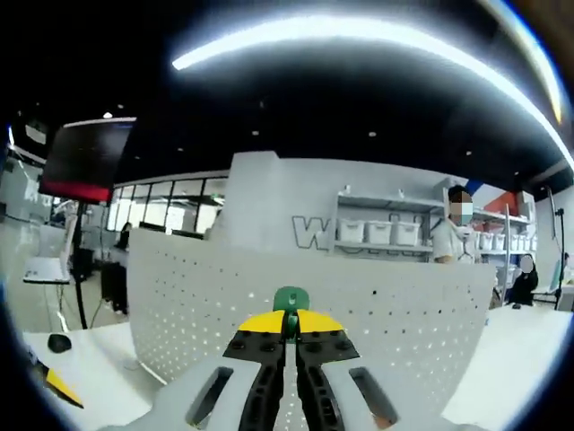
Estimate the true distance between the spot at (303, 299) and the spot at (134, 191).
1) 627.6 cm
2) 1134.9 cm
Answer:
1) 627.6 cm
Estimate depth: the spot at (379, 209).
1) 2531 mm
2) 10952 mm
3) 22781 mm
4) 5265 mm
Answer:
1) 2531 mm
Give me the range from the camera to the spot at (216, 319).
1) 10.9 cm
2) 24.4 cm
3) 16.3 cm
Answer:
2) 24.4 cm
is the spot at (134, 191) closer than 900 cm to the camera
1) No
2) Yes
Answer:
2) Yes
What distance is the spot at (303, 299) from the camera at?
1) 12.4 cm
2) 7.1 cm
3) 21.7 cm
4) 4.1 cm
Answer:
1) 12.4 cm
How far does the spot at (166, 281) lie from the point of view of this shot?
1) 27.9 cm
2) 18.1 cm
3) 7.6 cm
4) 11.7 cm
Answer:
1) 27.9 cm
